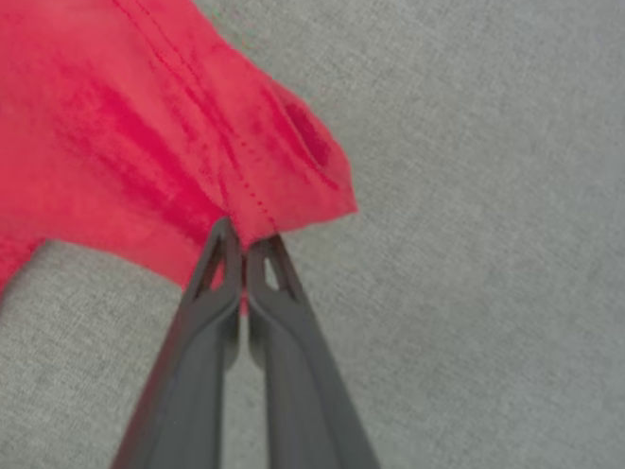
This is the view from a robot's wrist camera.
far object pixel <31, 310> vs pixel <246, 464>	pixel <246, 464>
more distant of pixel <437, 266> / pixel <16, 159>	pixel <437, 266>
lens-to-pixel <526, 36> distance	0.239 m
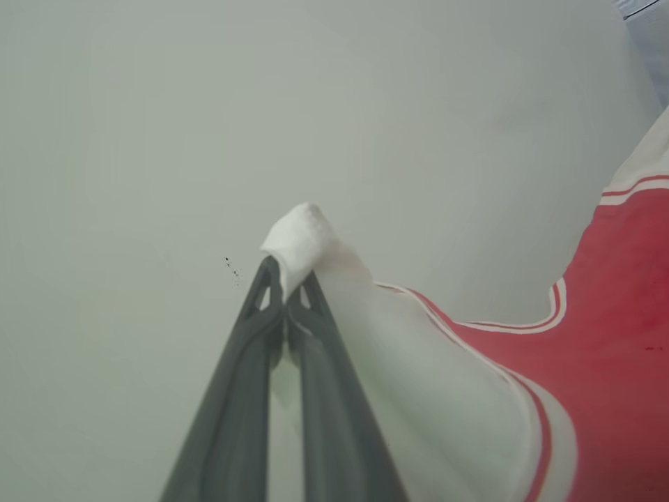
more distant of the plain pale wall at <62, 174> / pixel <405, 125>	pixel <405, 125>
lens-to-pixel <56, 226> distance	0.467 m
